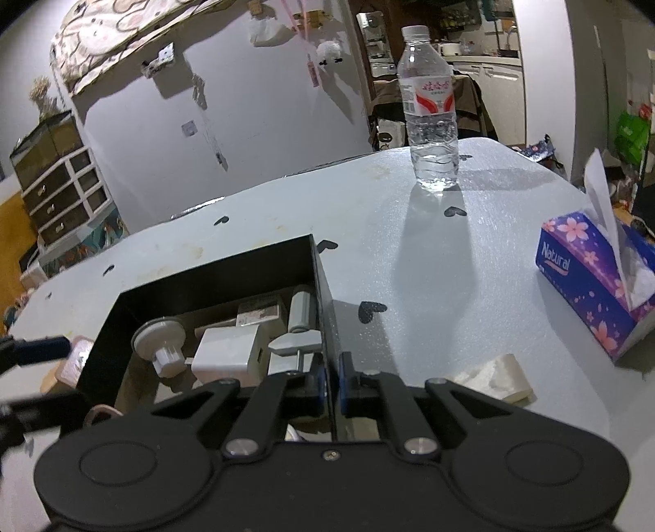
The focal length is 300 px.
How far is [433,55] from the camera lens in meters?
0.27

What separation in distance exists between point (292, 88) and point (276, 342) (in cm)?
102.2

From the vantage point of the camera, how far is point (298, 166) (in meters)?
1.10

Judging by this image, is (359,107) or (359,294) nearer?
(359,294)

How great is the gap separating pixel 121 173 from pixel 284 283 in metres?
1.21

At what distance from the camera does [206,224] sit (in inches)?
18.42

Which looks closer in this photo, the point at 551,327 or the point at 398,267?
the point at 551,327

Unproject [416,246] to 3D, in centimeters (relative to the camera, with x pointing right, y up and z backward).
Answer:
(8.2, 3.8, -29.7)

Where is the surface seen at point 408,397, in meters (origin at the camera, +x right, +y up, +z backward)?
(0.020, -0.031, -0.078)

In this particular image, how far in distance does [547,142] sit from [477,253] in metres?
1.55

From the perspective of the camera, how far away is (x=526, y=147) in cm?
138.8

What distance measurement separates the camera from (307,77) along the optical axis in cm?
89.5

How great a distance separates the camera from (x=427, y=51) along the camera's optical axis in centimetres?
27.1

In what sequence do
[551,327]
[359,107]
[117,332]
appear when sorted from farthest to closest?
[359,107], [117,332], [551,327]

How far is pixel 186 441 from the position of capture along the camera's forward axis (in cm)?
5.1

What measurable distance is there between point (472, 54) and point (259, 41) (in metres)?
2.05

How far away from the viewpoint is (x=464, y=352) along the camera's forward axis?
0.643 ft

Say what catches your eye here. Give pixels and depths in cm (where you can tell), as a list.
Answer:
- water bottle (430, 111)
- table (471, 262): 26.1 cm
